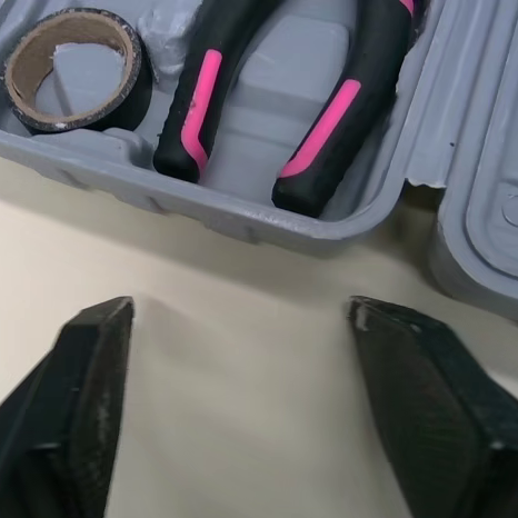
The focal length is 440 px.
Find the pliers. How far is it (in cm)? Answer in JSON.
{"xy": [308, 182], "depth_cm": 9.3}
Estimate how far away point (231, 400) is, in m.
0.101
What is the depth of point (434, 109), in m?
0.092
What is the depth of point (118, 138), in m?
0.107
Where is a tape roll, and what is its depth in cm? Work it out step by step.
Location: (76, 25)
Edge pixels: (4, 71), (150, 67)
Span in the image = √((150 - 4)² + (71 - 67)²) = 146 px
Real span ≈ 4.1 cm
Depth = focal length × real span / span in the image = 440 × 4.1 / 146 = 12.4 cm
